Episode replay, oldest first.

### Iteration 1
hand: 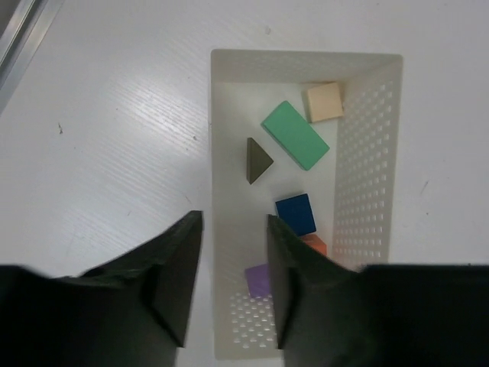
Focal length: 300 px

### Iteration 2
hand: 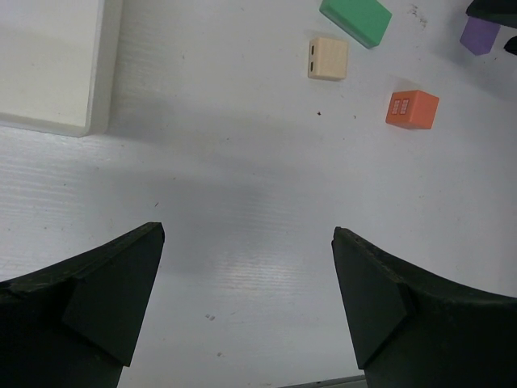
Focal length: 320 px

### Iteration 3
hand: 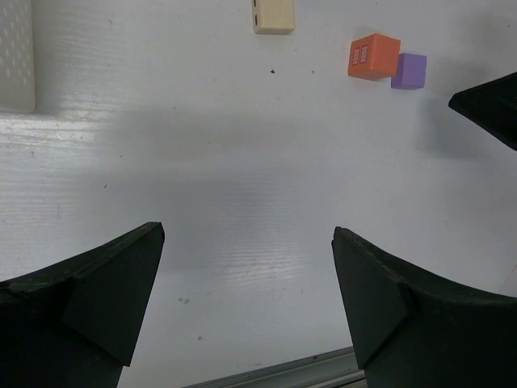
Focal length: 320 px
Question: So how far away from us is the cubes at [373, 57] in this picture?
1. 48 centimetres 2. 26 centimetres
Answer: 2. 26 centimetres

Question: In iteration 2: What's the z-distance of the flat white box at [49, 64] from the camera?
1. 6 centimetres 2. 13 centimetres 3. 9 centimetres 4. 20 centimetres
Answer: 4. 20 centimetres

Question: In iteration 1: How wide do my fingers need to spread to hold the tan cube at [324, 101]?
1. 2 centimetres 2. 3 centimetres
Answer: 2. 3 centimetres

